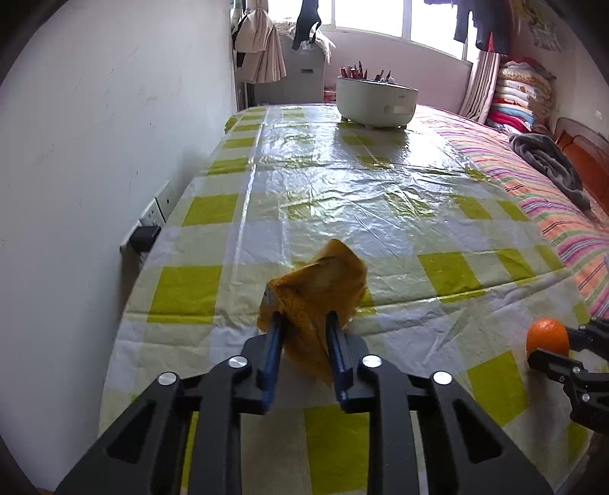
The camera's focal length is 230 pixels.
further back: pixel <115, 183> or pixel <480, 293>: pixel <115, 183>
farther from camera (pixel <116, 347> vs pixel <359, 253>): pixel <359, 253>
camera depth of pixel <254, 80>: 112.6cm
